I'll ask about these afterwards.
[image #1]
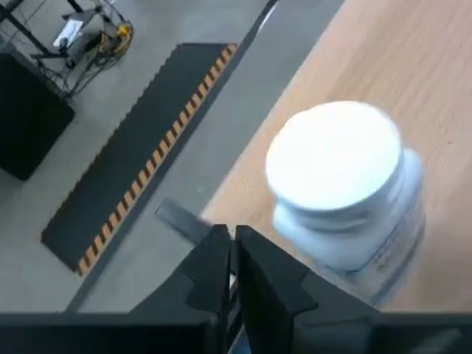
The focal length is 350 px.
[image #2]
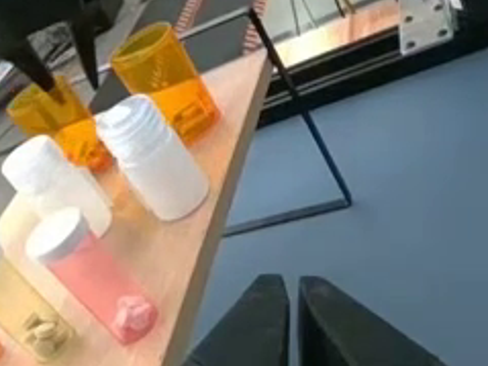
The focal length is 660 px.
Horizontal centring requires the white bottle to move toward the right.
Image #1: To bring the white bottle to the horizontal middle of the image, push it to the left.
